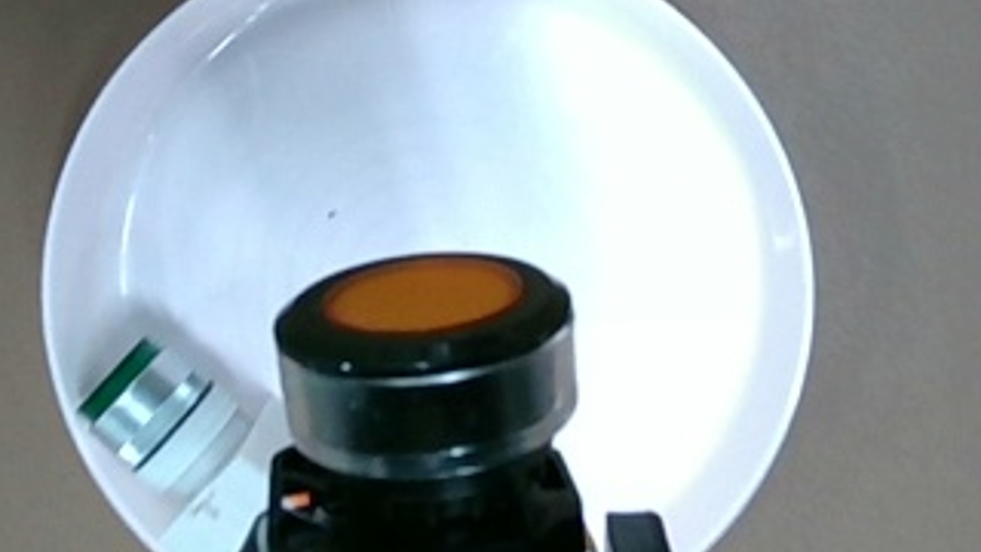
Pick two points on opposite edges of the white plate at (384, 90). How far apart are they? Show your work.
Physical size ≈ 18.3 cm
Opposite edges: (44, 267), (807, 233)
Apparent size = sqrt((807 - 44)^2 + (267 - 233)^2) = 764 px
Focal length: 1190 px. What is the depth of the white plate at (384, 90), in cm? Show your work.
Depth = focal length * physical size / apparent size = 1190 * 18.3 / 764 = 28.5 cm
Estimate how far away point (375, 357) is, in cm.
12.9
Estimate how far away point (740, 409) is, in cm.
30.1
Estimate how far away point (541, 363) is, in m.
0.133
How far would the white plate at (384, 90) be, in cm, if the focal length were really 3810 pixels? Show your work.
Depth = focal length * physical size / apparent size = 3810 * 18.3 / 764 = 91.3 cm
